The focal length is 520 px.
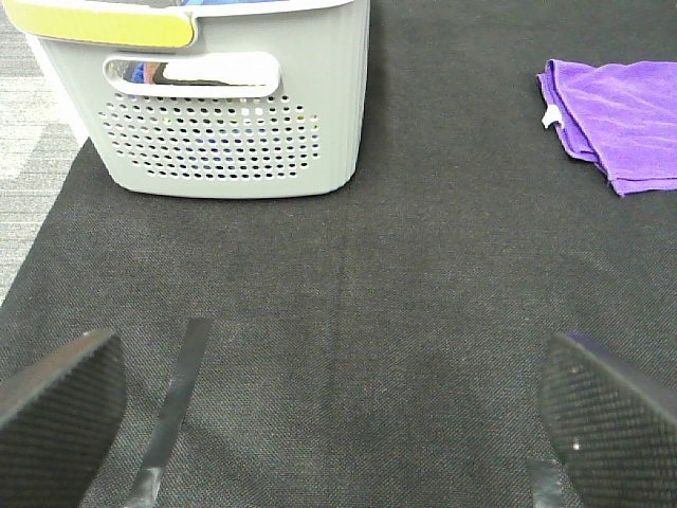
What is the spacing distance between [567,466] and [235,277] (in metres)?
0.340

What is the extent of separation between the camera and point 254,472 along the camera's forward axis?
1.064 feet

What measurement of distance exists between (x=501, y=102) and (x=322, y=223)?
0.242 metres

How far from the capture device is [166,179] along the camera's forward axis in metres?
0.453

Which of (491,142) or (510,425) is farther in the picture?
(491,142)

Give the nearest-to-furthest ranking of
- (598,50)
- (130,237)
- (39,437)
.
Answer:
1. (39,437)
2. (130,237)
3. (598,50)

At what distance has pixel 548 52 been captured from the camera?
59.3 centimetres

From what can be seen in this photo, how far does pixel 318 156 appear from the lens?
0.425 meters

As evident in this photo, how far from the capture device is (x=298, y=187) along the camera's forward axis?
454mm

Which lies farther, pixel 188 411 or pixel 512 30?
pixel 512 30

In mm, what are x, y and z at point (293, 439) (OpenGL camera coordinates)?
(-28, -134, -336)

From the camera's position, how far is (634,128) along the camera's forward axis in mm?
490

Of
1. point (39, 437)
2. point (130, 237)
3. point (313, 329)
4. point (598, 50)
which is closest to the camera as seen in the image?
point (39, 437)

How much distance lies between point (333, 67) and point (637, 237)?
27.8cm

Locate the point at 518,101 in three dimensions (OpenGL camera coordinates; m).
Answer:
(0.188, 0.134, -0.542)

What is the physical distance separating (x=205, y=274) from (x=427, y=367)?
0.620 ft

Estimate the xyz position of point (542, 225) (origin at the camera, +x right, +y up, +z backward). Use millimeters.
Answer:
(171, 4, -435)

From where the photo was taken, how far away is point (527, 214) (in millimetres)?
443

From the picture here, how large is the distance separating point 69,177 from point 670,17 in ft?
2.271

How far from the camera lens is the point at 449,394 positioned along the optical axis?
350 millimetres

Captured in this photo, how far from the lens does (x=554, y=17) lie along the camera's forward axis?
637mm

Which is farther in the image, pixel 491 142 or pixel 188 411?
pixel 491 142

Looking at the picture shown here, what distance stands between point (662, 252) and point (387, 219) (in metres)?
0.216
